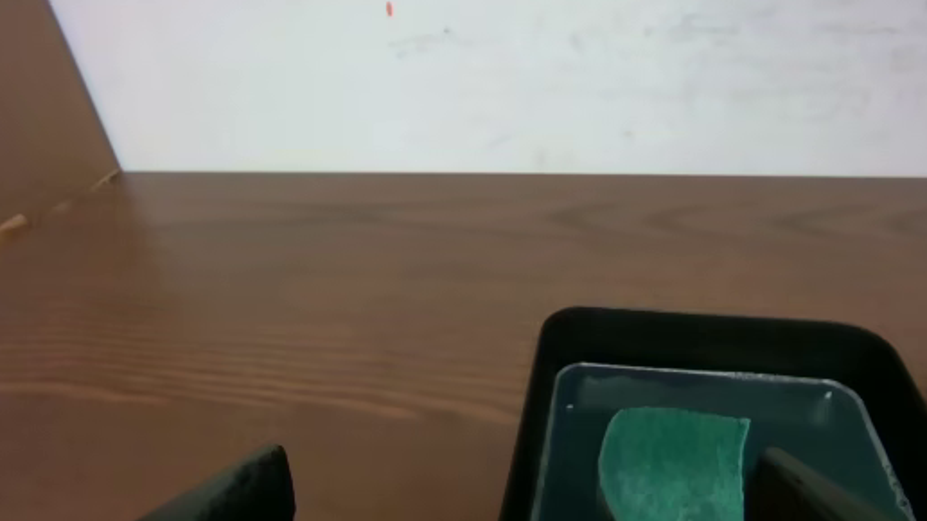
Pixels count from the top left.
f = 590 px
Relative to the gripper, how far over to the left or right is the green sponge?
right: 68 mm

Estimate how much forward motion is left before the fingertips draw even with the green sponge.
approx. 127 mm

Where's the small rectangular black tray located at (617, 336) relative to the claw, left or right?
right

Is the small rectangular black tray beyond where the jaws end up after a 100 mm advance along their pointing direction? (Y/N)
Y

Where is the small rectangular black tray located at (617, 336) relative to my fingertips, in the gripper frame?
right: 56 mm, then down: 112 mm, then forward: 219 mm

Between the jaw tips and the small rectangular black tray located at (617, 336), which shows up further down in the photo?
the jaw tips

